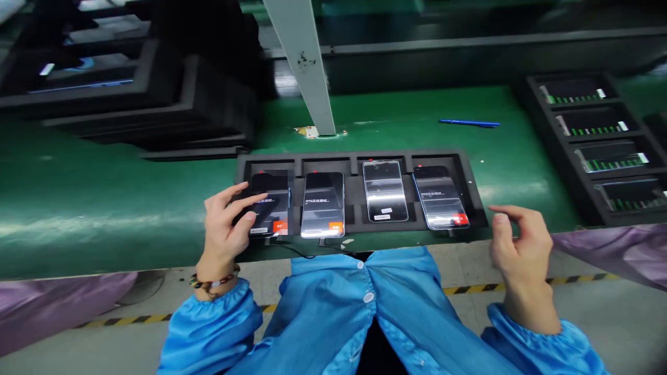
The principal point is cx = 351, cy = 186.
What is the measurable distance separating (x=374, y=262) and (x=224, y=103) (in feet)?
1.78

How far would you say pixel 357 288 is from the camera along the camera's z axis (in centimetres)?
29.1

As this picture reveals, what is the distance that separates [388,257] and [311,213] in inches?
10.56

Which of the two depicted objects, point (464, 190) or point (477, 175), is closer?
point (464, 190)

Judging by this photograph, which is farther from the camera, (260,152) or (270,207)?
(260,152)

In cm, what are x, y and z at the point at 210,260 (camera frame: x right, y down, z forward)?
(-22.0, 15.4, 25.3)

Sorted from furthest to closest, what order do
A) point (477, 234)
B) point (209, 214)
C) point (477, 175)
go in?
point (477, 175), point (477, 234), point (209, 214)

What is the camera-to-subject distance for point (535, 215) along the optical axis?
238mm

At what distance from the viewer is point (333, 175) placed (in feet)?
1.15

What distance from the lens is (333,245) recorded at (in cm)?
32.3

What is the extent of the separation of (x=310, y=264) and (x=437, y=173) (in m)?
0.46

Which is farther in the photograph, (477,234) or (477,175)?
(477,175)

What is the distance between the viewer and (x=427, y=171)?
1.162 ft

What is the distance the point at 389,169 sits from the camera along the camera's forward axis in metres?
0.35

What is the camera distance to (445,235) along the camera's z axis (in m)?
0.32

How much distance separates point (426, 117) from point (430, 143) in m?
0.10

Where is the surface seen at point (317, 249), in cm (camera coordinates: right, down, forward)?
(-6.7, 17.0, 32.7)

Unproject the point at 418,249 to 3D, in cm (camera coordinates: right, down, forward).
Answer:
(21.1, 25.9, 50.0)

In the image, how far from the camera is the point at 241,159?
0.34 meters

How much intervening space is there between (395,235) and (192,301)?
1.179 ft

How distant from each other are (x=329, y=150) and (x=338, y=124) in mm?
91

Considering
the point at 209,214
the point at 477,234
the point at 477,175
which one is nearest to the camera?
the point at 209,214

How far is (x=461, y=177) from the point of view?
0.34m
